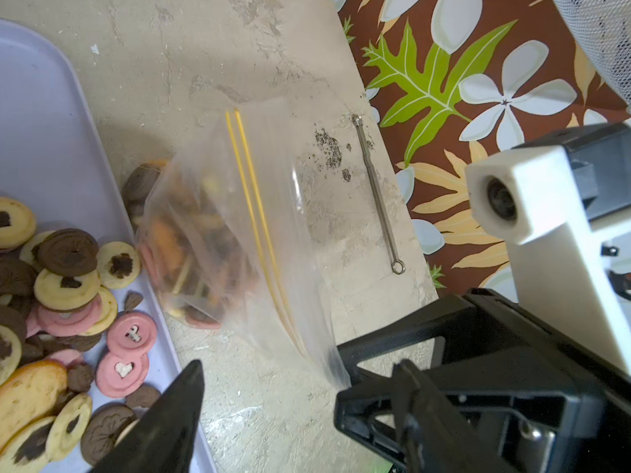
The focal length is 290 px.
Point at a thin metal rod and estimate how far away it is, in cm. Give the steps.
Location: (397, 265)
Edge pixels: (353, 114), (400, 274)
Apparent span = sqrt((400 - 353)^2 + (274 - 114)^2) = 167 px
Physical span: about 24.8 cm
Distance from the camera = focal length * physical span / apparent span = 290 * 24.8 / 167 = 43.1 cm
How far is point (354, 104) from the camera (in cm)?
48.0
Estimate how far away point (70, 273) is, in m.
0.165
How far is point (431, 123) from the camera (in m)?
0.514
